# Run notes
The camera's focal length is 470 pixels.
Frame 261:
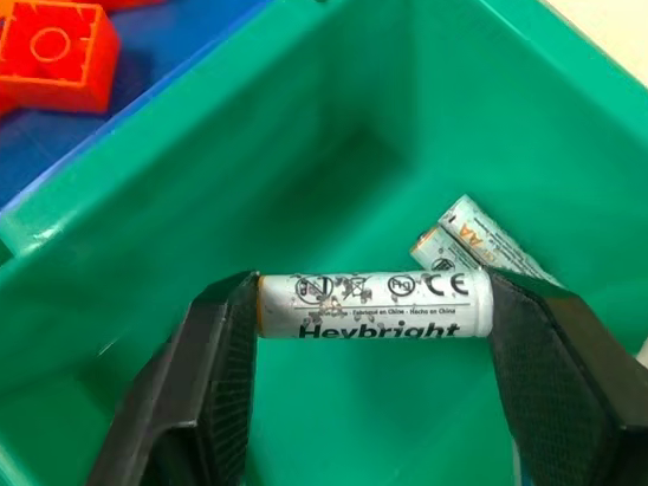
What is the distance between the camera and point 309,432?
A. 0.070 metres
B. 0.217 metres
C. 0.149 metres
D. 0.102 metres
C

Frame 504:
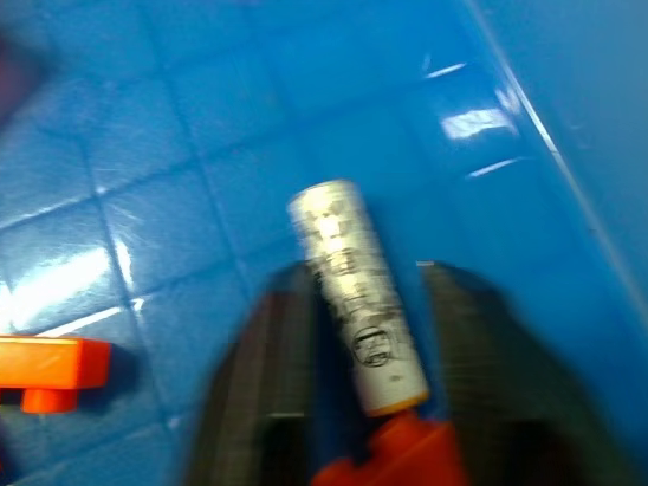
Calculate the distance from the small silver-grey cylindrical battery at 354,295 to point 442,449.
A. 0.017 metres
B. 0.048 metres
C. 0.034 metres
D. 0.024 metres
C

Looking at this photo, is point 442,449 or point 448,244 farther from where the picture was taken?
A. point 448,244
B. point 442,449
A

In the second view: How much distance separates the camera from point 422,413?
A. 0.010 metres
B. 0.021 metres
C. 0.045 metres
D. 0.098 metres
D

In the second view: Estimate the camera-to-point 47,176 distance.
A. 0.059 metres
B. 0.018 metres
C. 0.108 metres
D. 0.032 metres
C

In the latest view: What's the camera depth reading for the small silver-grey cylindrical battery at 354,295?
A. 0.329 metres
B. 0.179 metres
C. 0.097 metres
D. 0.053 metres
C

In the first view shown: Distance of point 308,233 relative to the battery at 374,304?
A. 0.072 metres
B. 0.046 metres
A

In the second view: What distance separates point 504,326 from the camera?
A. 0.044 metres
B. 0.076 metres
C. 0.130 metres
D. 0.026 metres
B

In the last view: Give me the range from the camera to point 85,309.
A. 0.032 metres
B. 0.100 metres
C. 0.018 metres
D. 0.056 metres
B

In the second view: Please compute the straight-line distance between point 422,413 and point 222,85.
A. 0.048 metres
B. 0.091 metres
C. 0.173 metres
B

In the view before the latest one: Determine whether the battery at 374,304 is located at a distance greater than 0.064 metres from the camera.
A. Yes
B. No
A

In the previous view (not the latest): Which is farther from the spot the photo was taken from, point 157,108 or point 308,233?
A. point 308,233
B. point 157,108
A

